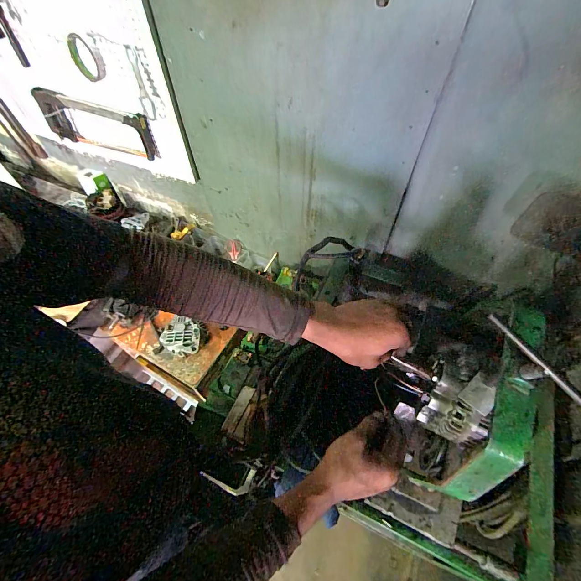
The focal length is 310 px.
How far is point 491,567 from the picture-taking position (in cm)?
47.6

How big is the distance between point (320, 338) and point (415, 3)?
0.493 metres

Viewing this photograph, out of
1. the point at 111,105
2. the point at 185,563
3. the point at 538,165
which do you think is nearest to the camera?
the point at 185,563

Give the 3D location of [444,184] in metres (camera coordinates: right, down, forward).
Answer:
(0.309, -0.212, 0.619)

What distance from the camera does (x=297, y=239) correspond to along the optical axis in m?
0.951

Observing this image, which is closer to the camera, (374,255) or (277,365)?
(277,365)

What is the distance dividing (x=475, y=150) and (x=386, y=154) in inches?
6.17

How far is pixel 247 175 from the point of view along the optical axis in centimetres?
84.2

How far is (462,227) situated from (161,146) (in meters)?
0.823

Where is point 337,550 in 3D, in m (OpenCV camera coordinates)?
(0.170, 0.945, 1.123)

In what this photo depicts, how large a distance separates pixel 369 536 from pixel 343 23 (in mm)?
1499

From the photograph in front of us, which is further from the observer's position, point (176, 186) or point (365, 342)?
point (176, 186)

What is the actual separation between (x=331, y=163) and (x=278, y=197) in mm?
197

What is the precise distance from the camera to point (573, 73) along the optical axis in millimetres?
448

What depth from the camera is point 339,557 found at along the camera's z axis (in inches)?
43.72

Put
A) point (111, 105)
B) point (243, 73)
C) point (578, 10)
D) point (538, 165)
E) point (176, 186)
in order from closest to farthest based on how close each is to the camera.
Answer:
1. point (578, 10)
2. point (538, 165)
3. point (243, 73)
4. point (111, 105)
5. point (176, 186)

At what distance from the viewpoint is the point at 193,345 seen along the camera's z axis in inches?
37.01

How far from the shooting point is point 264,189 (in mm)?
853

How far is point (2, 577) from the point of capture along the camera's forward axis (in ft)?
1.073

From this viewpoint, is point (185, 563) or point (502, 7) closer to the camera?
point (185, 563)

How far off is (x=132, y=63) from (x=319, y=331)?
762 millimetres

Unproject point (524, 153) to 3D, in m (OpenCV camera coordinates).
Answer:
(0.407, -0.238, 0.538)

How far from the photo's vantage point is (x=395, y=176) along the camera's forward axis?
2.134ft
